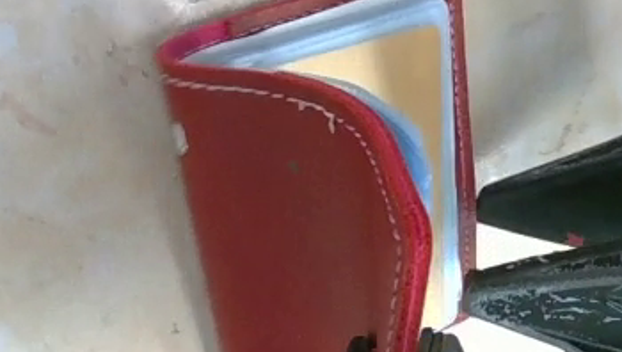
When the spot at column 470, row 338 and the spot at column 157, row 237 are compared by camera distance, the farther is the spot at column 470, row 338.
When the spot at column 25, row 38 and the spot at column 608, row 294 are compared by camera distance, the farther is the spot at column 608, row 294.
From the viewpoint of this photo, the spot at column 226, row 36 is 16.2 cm away.
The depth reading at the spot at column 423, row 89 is 18.2 cm.
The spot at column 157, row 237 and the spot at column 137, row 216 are 0.7 cm apart.
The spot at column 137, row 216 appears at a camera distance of 16.6 cm.
